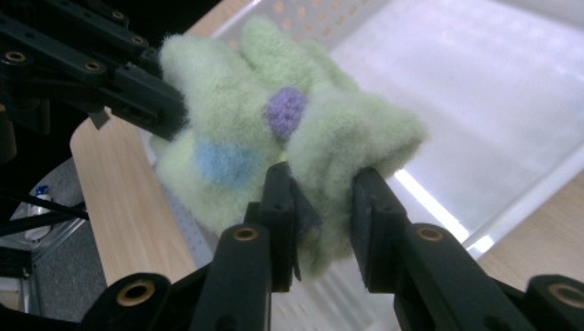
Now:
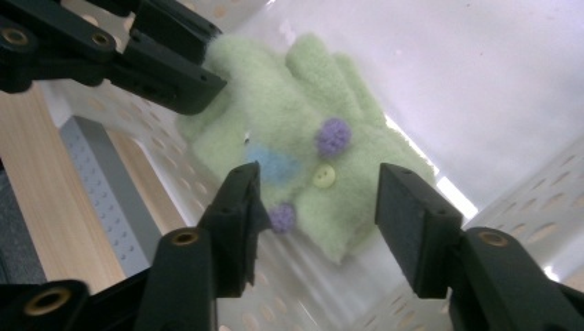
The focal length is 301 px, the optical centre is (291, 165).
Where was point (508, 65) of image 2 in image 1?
[488, 120]
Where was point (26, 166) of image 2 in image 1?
[103, 202]
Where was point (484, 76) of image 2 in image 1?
[469, 129]
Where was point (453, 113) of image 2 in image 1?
[446, 157]
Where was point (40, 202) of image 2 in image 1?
[111, 230]
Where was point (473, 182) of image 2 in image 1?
[464, 212]
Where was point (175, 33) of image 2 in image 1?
moved
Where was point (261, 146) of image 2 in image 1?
moved
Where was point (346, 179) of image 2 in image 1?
moved
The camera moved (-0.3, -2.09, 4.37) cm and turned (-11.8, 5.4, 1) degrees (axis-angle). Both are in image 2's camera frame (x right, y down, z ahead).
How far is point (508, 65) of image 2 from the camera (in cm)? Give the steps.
Match in image 1: (488, 120)
Lens distortion: small
Without the rotation = (488, 120) rotated by (11.8, -5.4, -1) degrees = (457, 55)
Shift in x = 457 − 508 = -51 px
Pixels from centre = 457 − 291 = 166 px
Depth = (focal length × move right − pixels from centre × move ahead) ÷ shift = (301 × (-0.3) − 166 × 4.37) ÷ (-51) = (-90.3 − 725.42) ÷ (-51) = -815.72 ÷ (-51) = 16.0 cm
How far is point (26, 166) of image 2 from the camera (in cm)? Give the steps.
Match in image 1: (103, 202)
Lens distortion: small
Without the rotation = (103, 202) rotated by (11.8, -5.4, -1) degrees = (62, 144)
Shift in x = 62 − 26 = 36 px
Pixels from centre = 62 − 291 = -229 px
Depth = (focal length × move right − pixels from centre × move ahead) ÷ shift = (301 × (-0.3) − (-229) × 4.37) ÷ 36 = (-90.3 − (-1000.73)) ÷ 36 = 910.43 ÷ 36 = 25.3 cm
